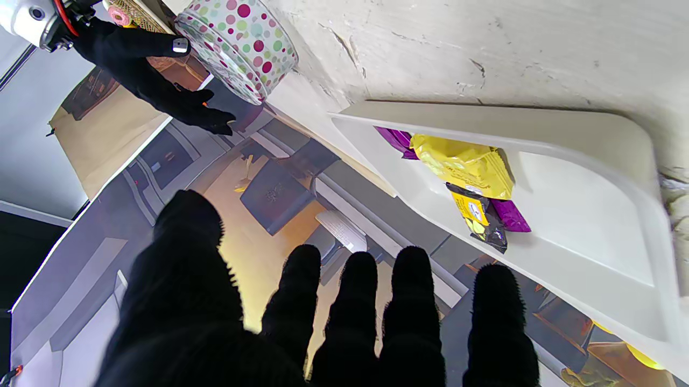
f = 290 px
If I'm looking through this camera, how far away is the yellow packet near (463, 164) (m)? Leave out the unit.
0.219
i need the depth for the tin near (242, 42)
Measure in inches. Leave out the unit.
12.8
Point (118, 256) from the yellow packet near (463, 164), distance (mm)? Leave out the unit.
1019
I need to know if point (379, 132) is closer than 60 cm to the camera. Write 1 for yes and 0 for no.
1
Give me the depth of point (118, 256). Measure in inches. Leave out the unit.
34.8
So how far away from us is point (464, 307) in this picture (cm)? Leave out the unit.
47.3
